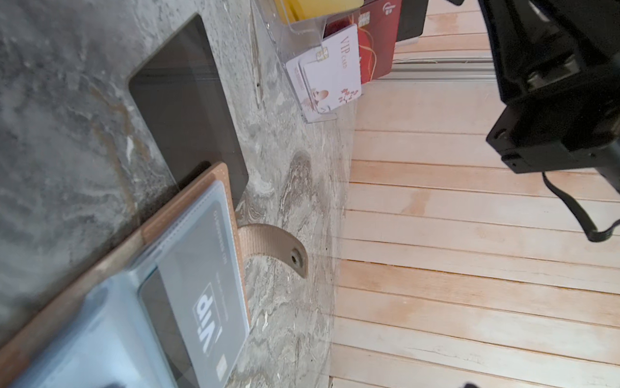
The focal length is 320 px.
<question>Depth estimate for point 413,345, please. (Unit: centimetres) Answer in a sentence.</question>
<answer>Looking through the camera, point 413,345 is about 78.1 centimetres away.</answer>
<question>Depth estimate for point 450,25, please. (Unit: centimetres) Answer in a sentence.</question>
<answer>Looking through the camera, point 450,25 is about 69.5 centimetres away.</answer>
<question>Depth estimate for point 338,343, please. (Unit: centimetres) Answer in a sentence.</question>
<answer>Looking through the camera, point 338,343 is about 81.2 centimetres away.</answer>
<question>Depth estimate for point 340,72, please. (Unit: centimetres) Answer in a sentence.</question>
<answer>Looking through the camera, point 340,72 is about 26.9 centimetres away.</answer>
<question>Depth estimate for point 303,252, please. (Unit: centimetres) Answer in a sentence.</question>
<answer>Looking through the camera, point 303,252 is about 15.4 centimetres away.</answer>
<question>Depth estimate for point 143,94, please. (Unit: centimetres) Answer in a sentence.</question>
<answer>Looking through the camera, point 143,94 is about 10.7 centimetres away.</answer>
